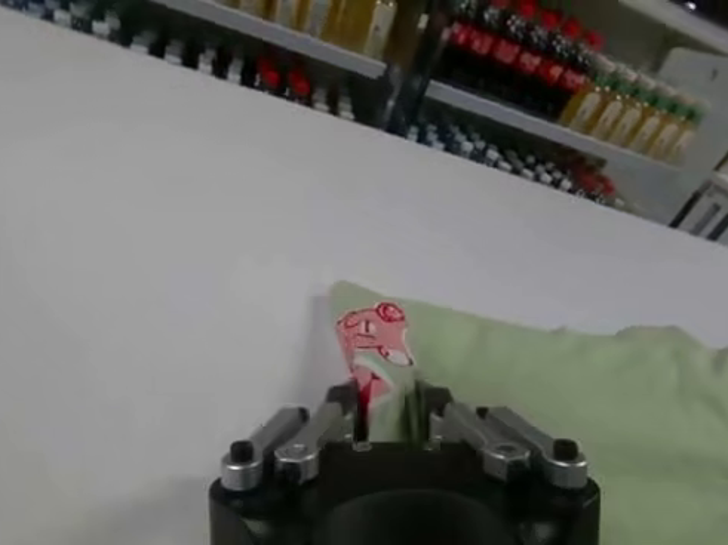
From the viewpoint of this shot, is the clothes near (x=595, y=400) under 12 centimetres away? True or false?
False
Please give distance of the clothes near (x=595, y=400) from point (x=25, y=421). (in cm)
Around 28.9 centimetres, point to point.
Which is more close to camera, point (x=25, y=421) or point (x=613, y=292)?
Point (x=25, y=421).
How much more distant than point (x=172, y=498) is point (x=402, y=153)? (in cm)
34.7 centimetres farther.
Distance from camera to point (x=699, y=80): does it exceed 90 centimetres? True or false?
True
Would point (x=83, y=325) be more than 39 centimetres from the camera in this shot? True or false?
False
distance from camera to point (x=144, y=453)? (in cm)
17.9 centimetres.
